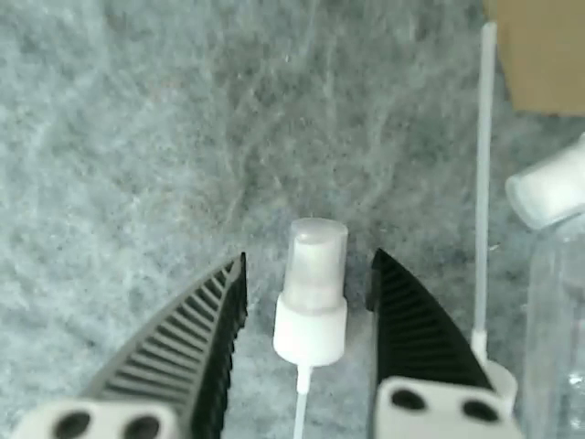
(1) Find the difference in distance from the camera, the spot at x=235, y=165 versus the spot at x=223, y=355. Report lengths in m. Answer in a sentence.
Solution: The spot at x=235, y=165 sits deeper in the scene than the spot at x=223, y=355, by 0.025 m.
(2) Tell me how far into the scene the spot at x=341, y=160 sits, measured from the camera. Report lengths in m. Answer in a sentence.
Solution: From where the picture was taken, the spot at x=341, y=160 is about 0.124 m away.
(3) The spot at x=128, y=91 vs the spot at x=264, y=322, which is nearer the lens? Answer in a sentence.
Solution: Measured from the camera, the closer of the spot at x=128, y=91 and the spot at x=264, y=322 is the spot at x=128, y=91.
